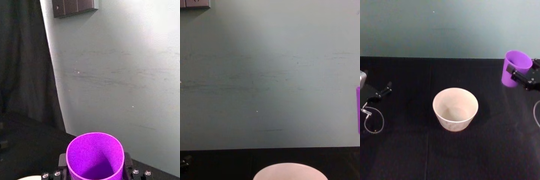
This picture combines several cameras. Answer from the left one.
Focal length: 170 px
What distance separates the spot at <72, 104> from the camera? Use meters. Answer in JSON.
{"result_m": 1.042}

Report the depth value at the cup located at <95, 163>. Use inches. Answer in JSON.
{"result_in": 6.8}

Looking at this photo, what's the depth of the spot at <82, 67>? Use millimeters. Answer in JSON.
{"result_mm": 920}

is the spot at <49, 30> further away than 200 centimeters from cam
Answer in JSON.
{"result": false}

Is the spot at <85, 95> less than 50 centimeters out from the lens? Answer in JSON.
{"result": false}

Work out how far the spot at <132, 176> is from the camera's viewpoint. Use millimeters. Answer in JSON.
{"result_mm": 137}

